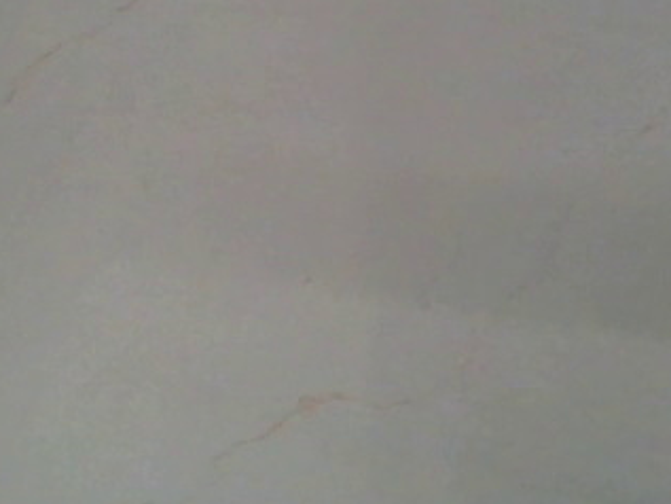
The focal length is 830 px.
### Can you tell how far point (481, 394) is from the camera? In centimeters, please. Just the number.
21.4

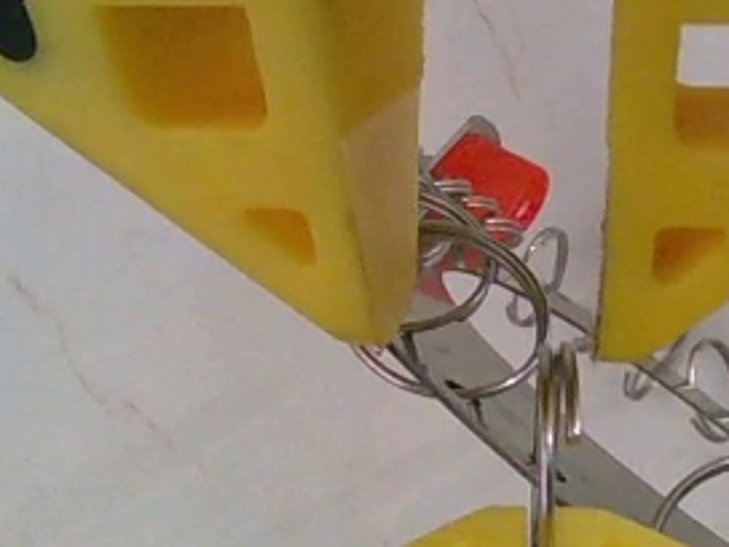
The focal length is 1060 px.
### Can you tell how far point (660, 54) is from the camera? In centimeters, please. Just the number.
6.5

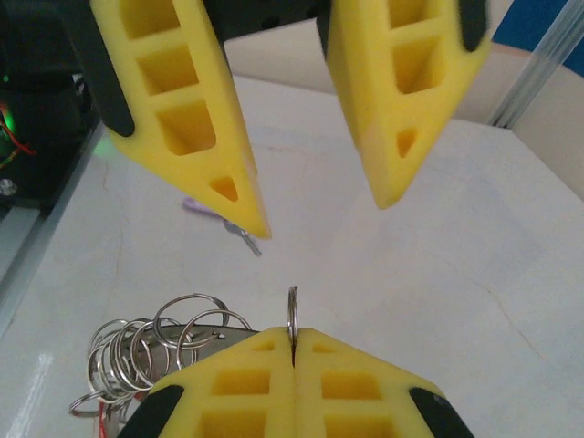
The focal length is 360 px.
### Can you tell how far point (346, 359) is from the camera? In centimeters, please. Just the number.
7.3

